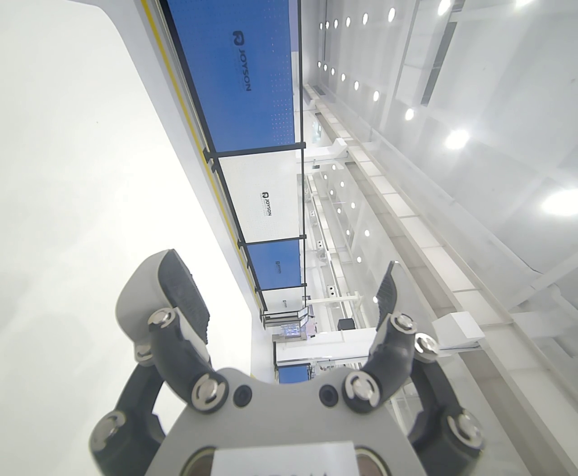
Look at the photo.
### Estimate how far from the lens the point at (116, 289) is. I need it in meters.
0.260m.

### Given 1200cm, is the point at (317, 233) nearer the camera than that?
Yes.

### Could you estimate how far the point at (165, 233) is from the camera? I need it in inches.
15.1in.

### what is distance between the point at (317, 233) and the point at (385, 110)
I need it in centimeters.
317.1cm.

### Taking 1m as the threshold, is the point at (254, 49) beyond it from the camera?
Yes.

